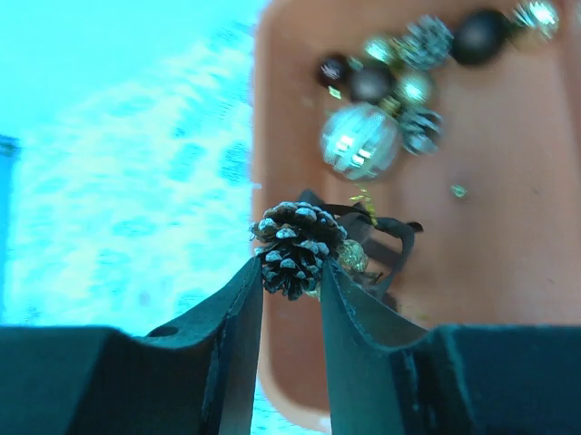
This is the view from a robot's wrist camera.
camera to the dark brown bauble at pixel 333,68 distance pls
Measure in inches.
About 14.5 inches.
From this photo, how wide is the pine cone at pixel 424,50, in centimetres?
About 4.5 centimetres across.
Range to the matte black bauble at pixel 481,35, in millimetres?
It's 295 millimetres away.
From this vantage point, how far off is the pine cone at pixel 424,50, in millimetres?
Approximately 321 millimetres.
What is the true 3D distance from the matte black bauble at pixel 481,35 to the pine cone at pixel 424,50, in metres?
They're about 0.047 metres apart.
